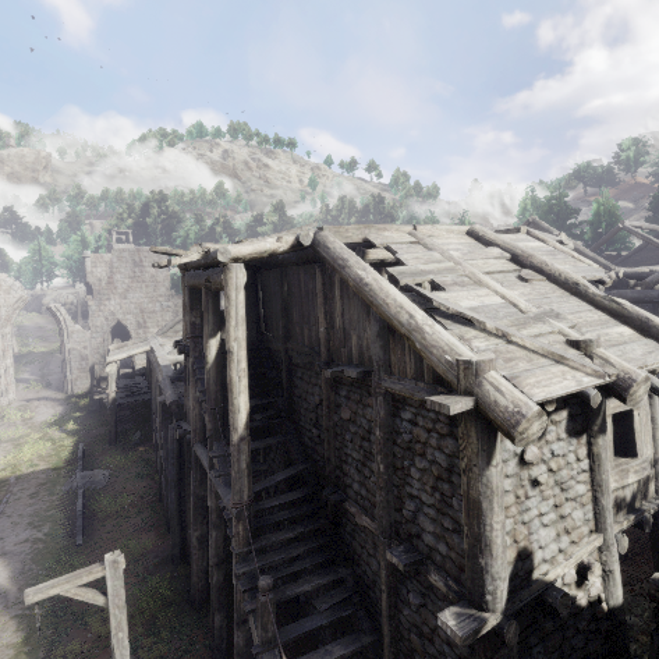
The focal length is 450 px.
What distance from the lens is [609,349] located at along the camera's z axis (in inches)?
295

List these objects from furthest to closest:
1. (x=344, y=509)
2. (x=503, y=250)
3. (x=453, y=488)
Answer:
1. (x=503, y=250)
2. (x=344, y=509)
3. (x=453, y=488)

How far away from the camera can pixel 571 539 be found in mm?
7126

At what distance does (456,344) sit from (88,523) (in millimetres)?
18805

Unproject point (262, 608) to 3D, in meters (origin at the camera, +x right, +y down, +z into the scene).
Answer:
(-1.18, 5.05, 8.72)

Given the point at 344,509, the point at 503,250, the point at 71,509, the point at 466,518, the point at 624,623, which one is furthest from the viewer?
the point at 71,509

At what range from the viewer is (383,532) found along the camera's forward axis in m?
8.48

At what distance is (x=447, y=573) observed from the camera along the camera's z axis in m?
7.14

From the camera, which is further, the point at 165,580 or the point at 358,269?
the point at 165,580

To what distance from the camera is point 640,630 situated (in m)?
10.4

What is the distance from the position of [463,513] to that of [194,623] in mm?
11122

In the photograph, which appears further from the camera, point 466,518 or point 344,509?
point 344,509

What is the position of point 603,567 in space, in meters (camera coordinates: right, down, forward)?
(4.57, 3.93, 7.43)

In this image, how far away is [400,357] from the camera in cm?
794

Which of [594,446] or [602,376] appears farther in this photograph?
[594,446]

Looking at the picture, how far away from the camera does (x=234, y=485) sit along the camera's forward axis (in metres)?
9.89

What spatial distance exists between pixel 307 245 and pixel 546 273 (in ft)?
18.6

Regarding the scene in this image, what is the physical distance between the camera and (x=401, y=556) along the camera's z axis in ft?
25.0

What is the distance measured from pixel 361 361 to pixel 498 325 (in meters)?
2.89

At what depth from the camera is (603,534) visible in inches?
290

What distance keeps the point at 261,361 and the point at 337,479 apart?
5.21m

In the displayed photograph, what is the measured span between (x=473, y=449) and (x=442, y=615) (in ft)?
7.38

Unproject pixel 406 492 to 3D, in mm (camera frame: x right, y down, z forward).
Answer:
(1371, 2823, 7987)
